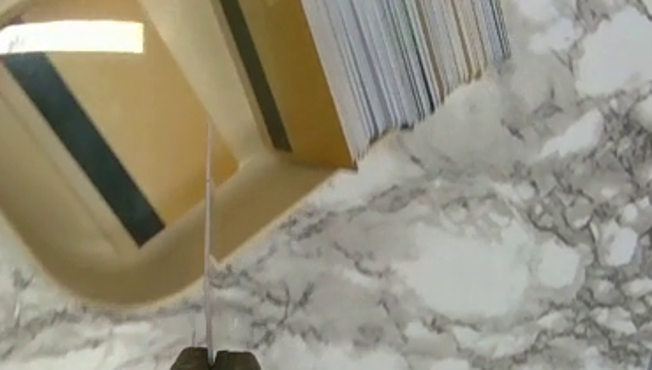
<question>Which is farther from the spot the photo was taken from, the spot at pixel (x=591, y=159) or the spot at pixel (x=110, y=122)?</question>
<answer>the spot at pixel (x=591, y=159)</answer>
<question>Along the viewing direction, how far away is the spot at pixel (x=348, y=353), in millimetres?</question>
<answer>331 mm</answer>
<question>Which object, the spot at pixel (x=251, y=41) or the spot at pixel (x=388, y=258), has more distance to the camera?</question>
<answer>the spot at pixel (x=388, y=258)</answer>
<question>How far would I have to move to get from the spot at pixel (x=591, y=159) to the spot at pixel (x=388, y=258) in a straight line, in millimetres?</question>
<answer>121 mm</answer>
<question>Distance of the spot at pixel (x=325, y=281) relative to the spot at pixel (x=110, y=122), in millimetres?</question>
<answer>114 mm</answer>
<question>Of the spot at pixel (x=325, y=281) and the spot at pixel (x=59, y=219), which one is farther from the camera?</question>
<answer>the spot at pixel (x=325, y=281)</answer>
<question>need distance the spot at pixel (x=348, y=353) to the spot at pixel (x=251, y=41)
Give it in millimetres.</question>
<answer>146 mm</answer>
